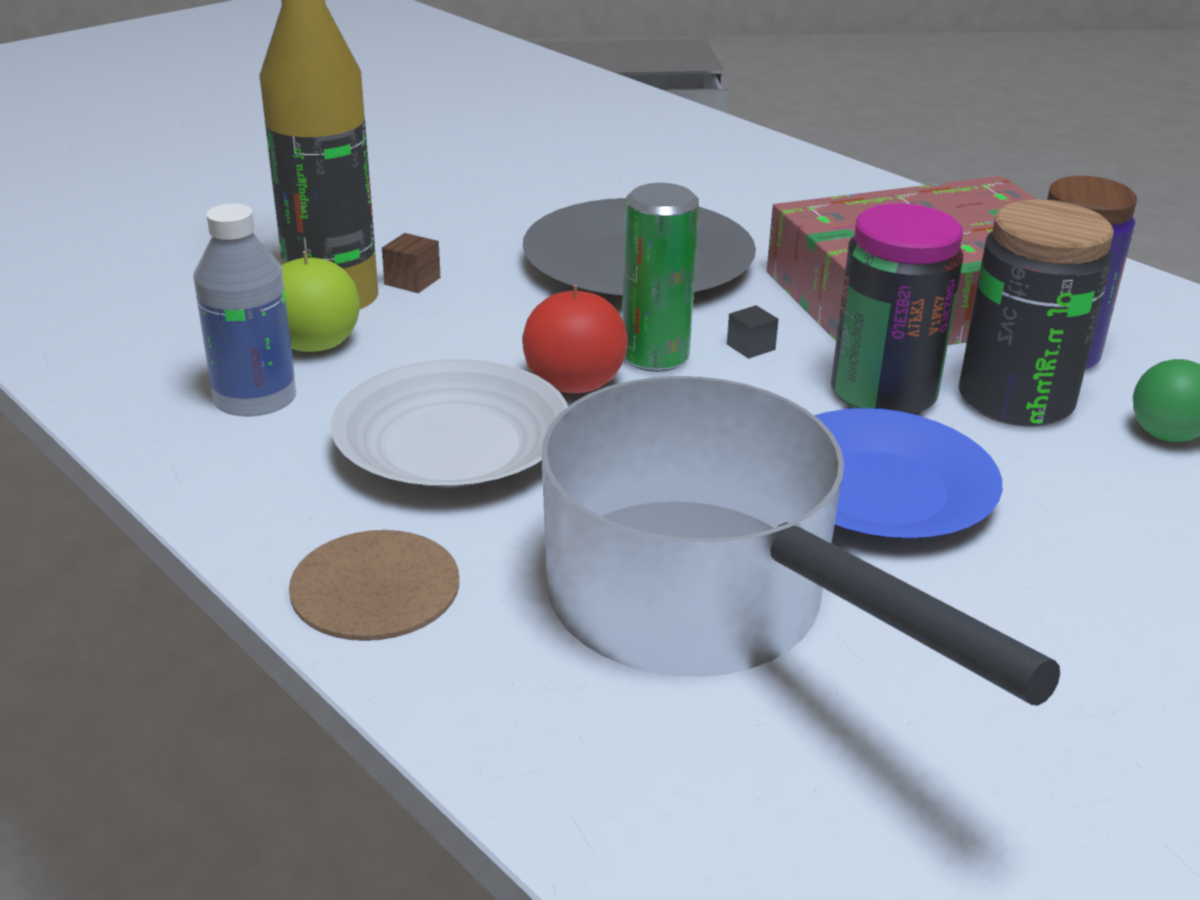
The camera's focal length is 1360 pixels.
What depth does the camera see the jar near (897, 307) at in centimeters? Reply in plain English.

In camera coordinates, the jar near (897, 307) has a depth of 93.1 cm.

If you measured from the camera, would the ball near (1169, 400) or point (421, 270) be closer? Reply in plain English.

Between the ball near (1169, 400) and point (421, 270), the one closer to the camera is the ball near (1169, 400).

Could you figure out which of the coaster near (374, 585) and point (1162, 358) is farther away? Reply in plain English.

Of the coaster near (374, 585) and point (1162, 358), the more remote from the camera is point (1162, 358).

